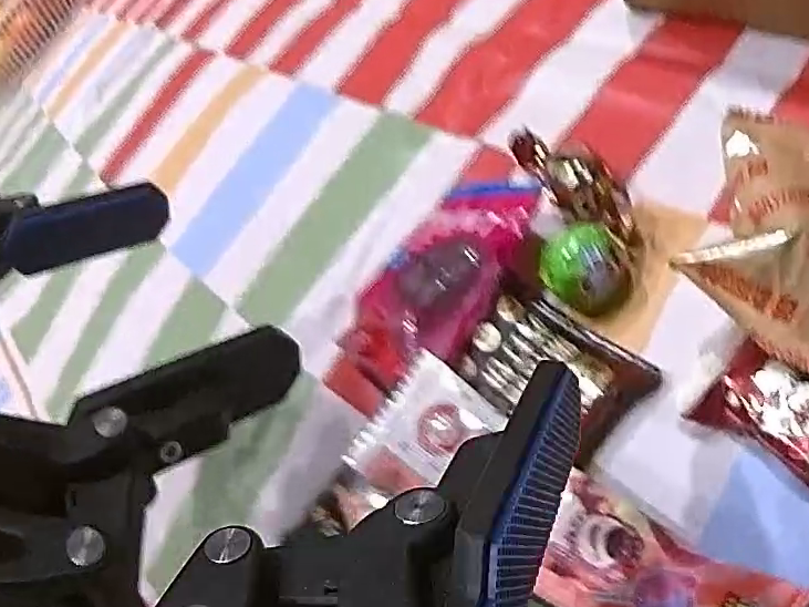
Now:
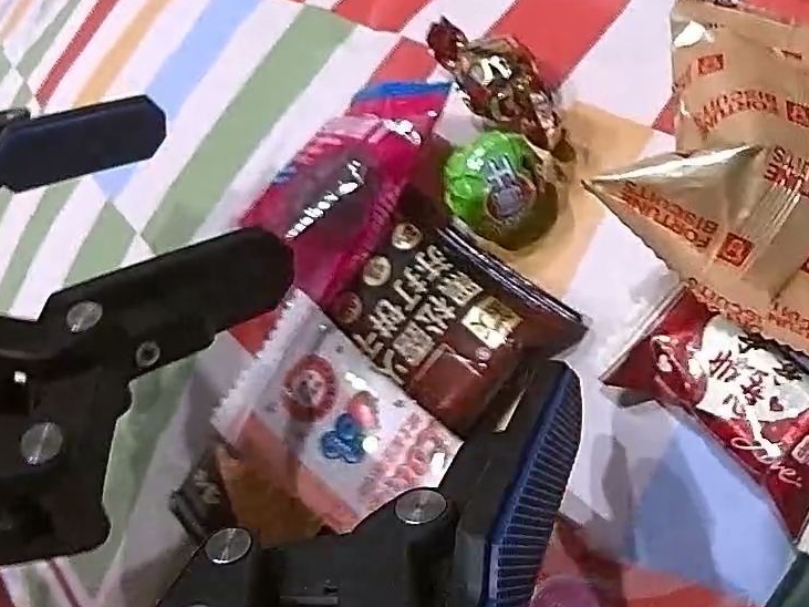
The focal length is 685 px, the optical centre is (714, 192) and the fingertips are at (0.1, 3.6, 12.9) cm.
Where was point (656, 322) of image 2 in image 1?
[724, 368]
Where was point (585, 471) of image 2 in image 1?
[669, 484]
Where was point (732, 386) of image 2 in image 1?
[786, 412]
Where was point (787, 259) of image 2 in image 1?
out of view
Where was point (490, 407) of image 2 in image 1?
[587, 442]
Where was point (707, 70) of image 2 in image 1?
[756, 174]
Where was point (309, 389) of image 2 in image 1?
[438, 430]
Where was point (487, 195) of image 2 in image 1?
[582, 276]
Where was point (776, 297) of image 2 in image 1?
out of view
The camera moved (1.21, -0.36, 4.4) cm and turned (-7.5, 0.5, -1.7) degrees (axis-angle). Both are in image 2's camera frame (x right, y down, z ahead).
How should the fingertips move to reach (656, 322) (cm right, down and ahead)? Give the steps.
In image 1: (724, 368)
Lens distortion: small
With the camera's turn undone = (724, 368) rotated by (7.5, -0.5, 1.7) degrees = (714, 275)
Shift in x = 714 − 656 = 58 px
Pixels from centre = 714 − 714 = 0 px
Depth = (focal length × move right − pixels from centre × move ahead) / shift = (685 × 1.21 − 0 × 4.4) / 58 = (828.85 − 0) / 58 = 828.85 / 58 = 14.3 cm
Right of the camera = (x − centre x) × depth / focal length = (656 − 714) × 14.3 / 685 = -1.2 cm
Down from the camera = (y − centre y) × depth / focal length = (322 − 192) × 14.3 / 685 = 2.7 cm
From the fingertips = (right, down, depth) − fingertips = (-1.2, 2.7, 14.3) − (0.1, 3.6, 12.9) = (-1.3, -0.9, 1.4) cm
Is that point where the fingertips would close? no
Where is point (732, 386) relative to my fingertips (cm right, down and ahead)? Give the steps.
In image 1: (786, 412)
Lens distortion: too large to triangulate
Depth ≈ 12.8 cm
Right of the camera = (x − centre x) × depth / focal length = (732 − 714) × 12.8 / 685 = 0.3 cm
Down from the camera = (y − centre y) × depth / focal length = (386 − 192) × 12.8 / 685 = 3.6 cm
From the fingertips = (right, down, depth) − fingertips = (0.3, 3.6, 12.8) − (0.1, 3.6, 12.9) = (0.2, 0.0, -0.1) cm
Is that point where the fingertips would close? yes
